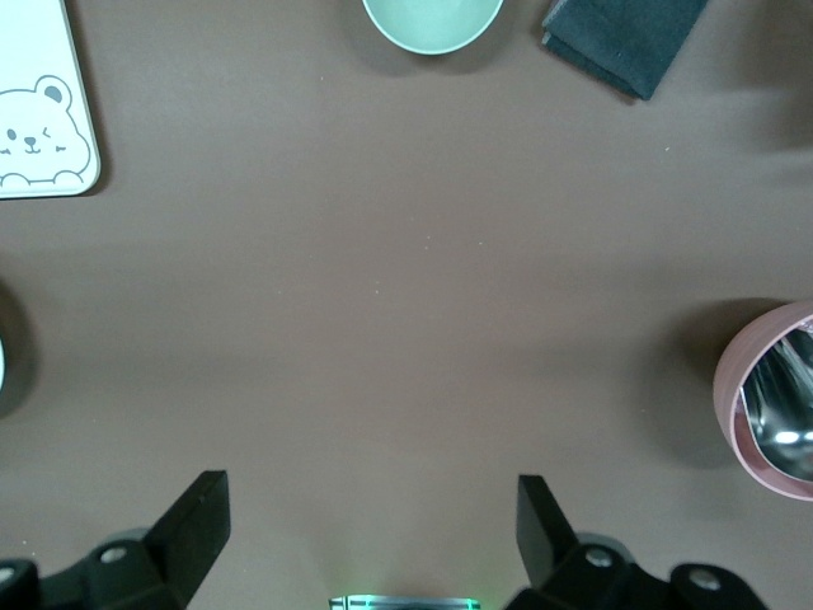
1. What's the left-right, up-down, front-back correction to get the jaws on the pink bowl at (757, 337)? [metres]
0.324 m right / 0.001 m up / 0.270 m forward
